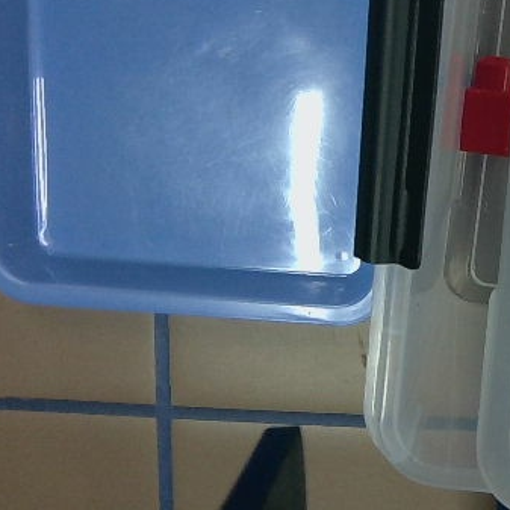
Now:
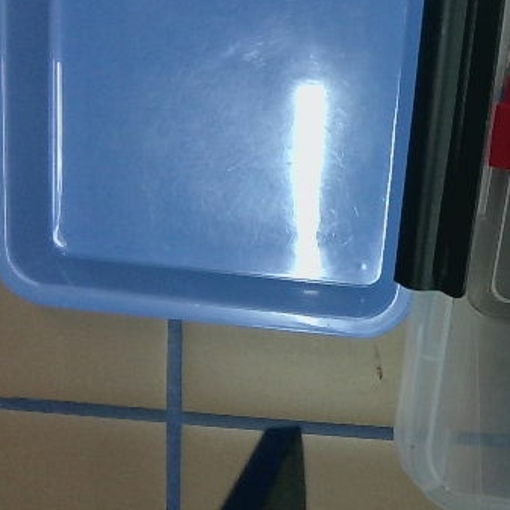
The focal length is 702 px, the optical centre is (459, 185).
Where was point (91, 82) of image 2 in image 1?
[70, 83]
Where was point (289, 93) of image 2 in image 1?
[264, 87]
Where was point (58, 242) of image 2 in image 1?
[44, 242]
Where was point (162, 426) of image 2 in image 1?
[152, 421]
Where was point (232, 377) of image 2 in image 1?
[219, 370]
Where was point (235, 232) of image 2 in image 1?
[216, 226]
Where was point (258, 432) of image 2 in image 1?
[249, 426]
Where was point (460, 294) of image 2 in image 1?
[418, 267]
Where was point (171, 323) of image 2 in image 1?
[158, 317]
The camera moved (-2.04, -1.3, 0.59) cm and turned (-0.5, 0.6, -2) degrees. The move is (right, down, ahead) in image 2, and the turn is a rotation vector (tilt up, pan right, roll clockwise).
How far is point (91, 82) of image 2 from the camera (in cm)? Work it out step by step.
In image 1: (70, 83)
Lens distortion: small
With the camera's turn undone = (70, 83) rotated by (0.5, -0.6, 2) degrees = (64, 62)
Shift in x = 64 - 91 = -27 px
Pixels from centre = 64 - 459 = -395 px
Depth = (focal length * move right - pixels from centre * move ahead) / shift = (702 * (-2.04) - (-395) * 0.59) / (-27) = (-1432.08 - (-233.05)) / (-27) = -1199.03 / (-27) = 44.4 cm
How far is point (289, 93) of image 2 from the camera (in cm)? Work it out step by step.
In image 1: (264, 87)
Lens distortion: small
With the camera's turn undone = (264, 87) rotated by (0.5, -0.6, 2) degrees = (259, 74)
Shift in x = 259 - 289 = -30 px
Pixels from centre = 259 - 459 = -200 px
Depth = (focal length * move right - pixels from centre * move ahead) / shift = (702 * (-2.04) - (-200) * 0.59) / (-30) = (-1432.08 - (-118)) / (-30) = -1314.08 / (-30) = 43.8 cm
